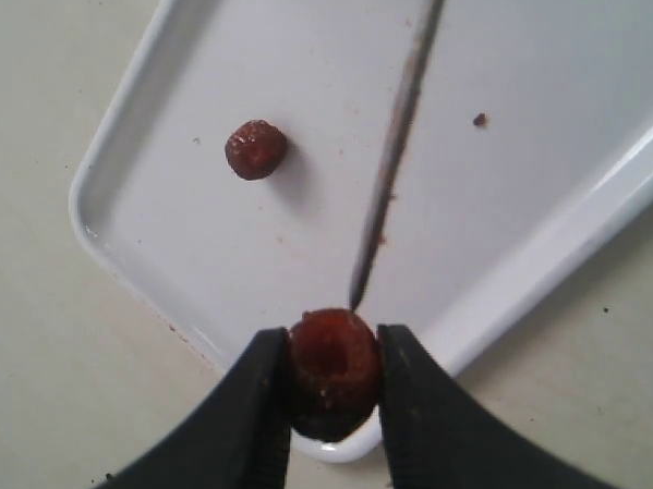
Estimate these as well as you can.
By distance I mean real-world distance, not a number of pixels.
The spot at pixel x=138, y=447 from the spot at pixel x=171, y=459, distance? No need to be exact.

28 centimetres

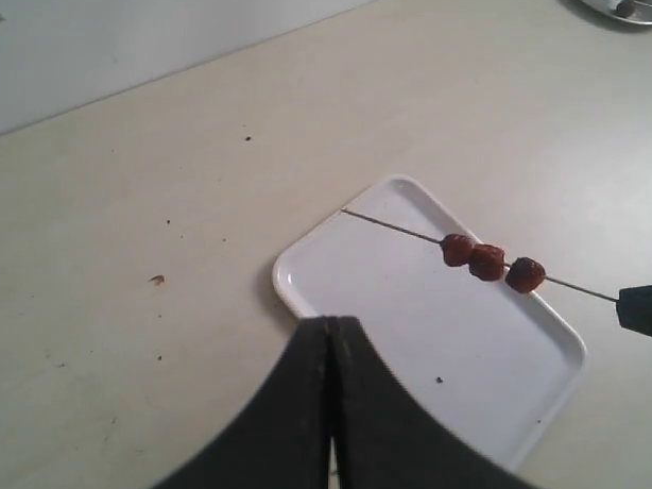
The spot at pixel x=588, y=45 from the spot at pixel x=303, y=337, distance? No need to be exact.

76 centimetres

